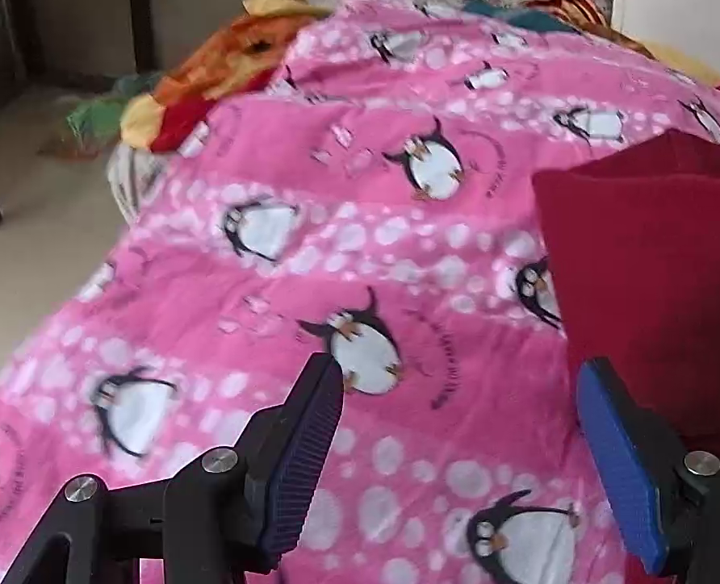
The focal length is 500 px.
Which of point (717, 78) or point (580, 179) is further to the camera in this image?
point (717, 78)

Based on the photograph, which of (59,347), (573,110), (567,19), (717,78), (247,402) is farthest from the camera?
(567,19)

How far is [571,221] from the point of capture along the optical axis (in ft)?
0.690

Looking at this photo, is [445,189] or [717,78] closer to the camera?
[445,189]

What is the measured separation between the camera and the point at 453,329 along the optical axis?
9.17 inches

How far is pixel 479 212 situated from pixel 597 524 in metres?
0.175

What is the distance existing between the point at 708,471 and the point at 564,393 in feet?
0.529

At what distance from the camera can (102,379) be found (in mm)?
228

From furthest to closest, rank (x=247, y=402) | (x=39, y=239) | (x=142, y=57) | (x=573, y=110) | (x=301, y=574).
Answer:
(x=142, y=57) → (x=39, y=239) → (x=573, y=110) → (x=247, y=402) → (x=301, y=574)

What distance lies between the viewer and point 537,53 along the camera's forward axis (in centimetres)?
37.4

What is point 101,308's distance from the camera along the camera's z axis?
0.263 meters

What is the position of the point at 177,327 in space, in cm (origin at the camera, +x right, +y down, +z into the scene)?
(-9.7, 2.0, 25.1)

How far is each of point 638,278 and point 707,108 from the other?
254 mm

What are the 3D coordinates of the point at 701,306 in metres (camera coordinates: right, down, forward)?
(0.143, 0.009, 0.174)

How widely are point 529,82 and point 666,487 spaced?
1.091 ft

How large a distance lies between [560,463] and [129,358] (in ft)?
0.706

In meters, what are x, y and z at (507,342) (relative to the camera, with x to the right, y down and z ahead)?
(0.070, 0.025, 0.232)

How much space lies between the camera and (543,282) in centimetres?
24.9

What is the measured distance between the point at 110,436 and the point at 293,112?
0.237m

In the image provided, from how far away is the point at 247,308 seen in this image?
24.9 centimetres

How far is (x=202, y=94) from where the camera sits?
471mm

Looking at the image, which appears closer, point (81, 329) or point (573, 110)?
point (81, 329)

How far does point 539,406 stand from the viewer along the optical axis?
0.215m
